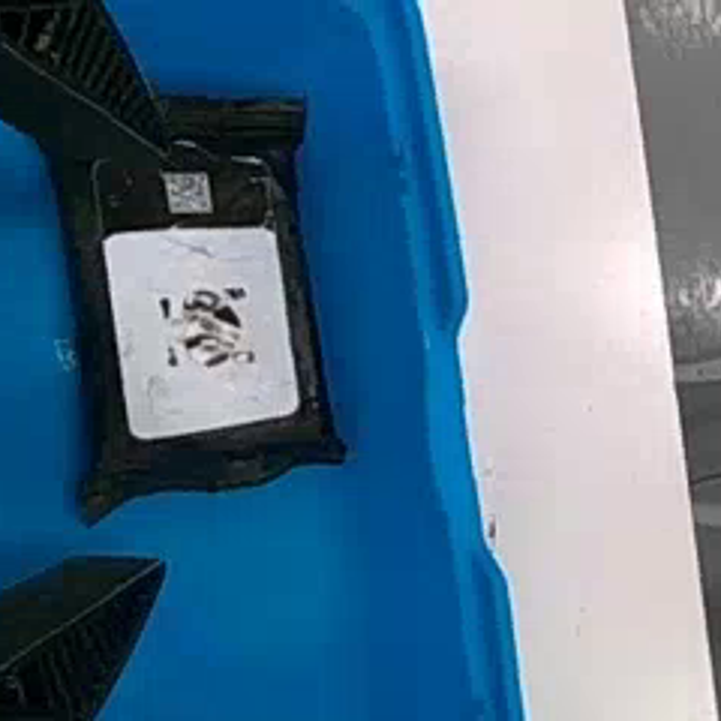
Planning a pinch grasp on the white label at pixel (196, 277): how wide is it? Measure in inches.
2.4 in
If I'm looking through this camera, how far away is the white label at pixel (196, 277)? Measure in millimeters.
241 mm
